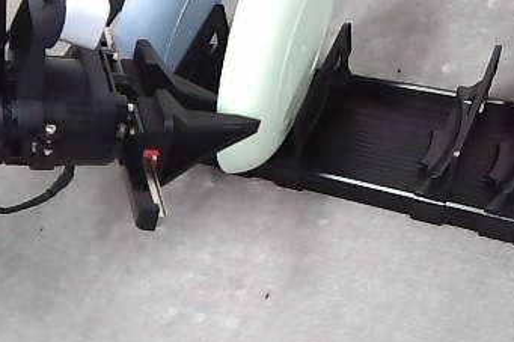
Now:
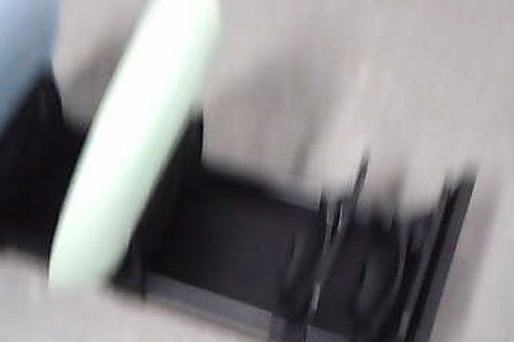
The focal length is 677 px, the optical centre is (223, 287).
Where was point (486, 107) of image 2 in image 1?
out of view
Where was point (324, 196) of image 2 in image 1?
[460, 90]
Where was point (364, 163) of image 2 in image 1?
[496, 52]
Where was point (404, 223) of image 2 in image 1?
out of view
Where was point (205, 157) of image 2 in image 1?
[350, 72]
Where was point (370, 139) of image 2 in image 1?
[499, 48]
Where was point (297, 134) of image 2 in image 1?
[432, 49]
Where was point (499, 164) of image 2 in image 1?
out of view
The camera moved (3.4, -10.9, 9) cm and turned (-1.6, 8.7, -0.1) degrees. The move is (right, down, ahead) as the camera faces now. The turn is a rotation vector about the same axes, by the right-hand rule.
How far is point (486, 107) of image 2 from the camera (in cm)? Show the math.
Same point in image 1: out of view, so can't triangulate
Estimated depth ≈ 52.5 cm
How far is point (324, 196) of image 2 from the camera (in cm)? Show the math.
Same point in image 1: (460, 90)
Lens distortion: small
Without the rotation = (460, 90) rotated by (1.6, -8.7, 0.1) degrees = (351, 78)
Shift in y = 78 − 196 = -118 px
Pixels from centre = 78 − 287 = -209 px
Depth = (focal length × move down − pixels from centre × move ahead) ÷ shift = (677 × (-10.9) − (-209) × 9) ÷ (-118) = (-7379.3 − (-1881)) ÷ (-118) = -5498.3 ÷ (-118) = 46.6 cm
